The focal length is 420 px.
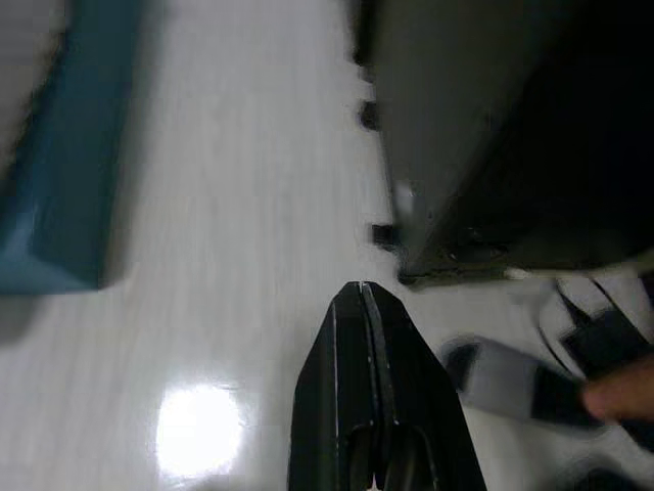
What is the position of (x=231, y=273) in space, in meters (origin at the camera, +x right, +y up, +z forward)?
(-0.168, -0.061, 0.723)

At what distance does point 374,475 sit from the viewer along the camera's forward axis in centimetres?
7.4

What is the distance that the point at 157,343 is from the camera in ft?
2.18

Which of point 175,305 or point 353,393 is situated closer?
point 353,393

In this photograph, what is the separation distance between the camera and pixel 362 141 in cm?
86.4

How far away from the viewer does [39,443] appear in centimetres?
59.6

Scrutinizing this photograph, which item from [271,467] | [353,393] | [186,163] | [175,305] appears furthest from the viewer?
[186,163]

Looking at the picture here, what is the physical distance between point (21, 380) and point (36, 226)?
26.8 cm

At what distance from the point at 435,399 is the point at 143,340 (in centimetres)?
68.6

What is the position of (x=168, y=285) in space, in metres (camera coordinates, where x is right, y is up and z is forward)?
(-0.274, -0.081, 0.709)

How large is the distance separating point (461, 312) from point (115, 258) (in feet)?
1.98

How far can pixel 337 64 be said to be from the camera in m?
0.96

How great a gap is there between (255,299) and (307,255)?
0.12 meters

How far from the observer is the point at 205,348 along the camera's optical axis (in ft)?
2.17

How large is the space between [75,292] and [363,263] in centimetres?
48.5

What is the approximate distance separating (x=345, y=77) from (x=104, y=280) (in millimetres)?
657

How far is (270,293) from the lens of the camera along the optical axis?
0.71 meters

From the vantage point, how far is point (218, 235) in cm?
75.7

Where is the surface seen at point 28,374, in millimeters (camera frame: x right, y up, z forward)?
(-462, -210, 635)

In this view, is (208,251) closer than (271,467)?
No

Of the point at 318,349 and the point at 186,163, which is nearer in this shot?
the point at 318,349

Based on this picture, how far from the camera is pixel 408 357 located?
0.08 metres

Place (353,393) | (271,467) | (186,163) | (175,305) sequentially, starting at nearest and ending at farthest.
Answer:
1. (353,393)
2. (271,467)
3. (175,305)
4. (186,163)
